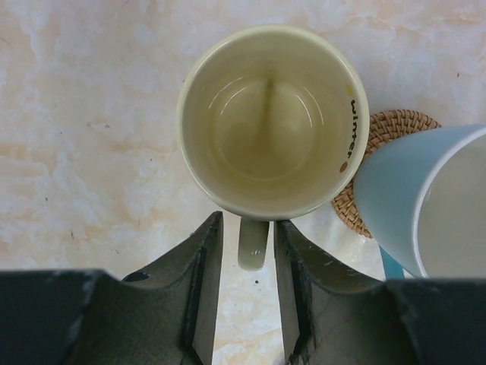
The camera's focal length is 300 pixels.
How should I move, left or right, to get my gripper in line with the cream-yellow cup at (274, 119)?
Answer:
Confirmed: right.
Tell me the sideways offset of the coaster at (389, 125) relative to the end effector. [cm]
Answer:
Probably 10.1 cm to the right.
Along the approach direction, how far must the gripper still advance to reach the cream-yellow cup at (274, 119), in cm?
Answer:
Around 5.1 cm to go.
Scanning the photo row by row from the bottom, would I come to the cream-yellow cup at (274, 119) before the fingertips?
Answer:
No.
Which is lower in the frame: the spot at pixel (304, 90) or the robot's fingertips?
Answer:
The robot's fingertips are lower in the frame.
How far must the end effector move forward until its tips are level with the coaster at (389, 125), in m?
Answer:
Roughly 0.089 m.
